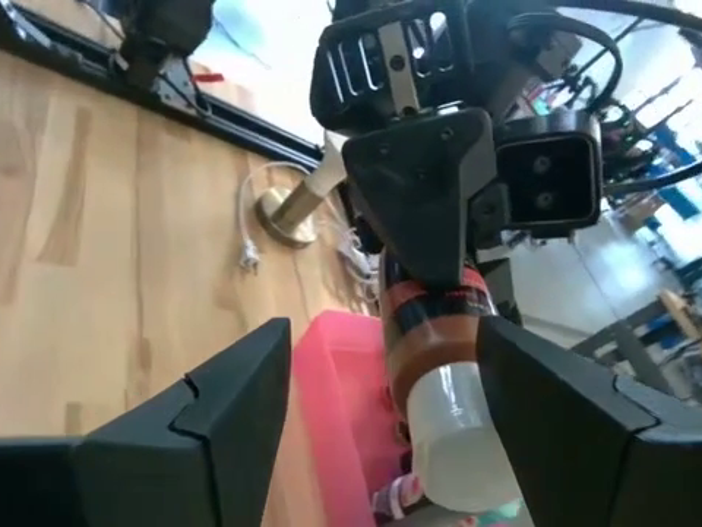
[request] Does the point at <107, 49> lie farther from the camera than the point at <631, 344>? (yes/no)
[reply] no
[request] Which one is farther, camera-wise: the point at <111, 403> or the point at <674, 270>?
[reply] the point at <674, 270>
[request] Tell me which of the point at <563, 34> and the point at <512, 357> is more distant from the lens.
[reply] the point at <563, 34>
[request] Checking: how far is the point at <40, 413> from my camera right now (cm)? No need to be exact.
[reply] 35 cm
[request] What is the true 3D distance from the point at <674, 270> to the point at <512, 357> (cm)? No need to be exact.
[reply] 578 cm
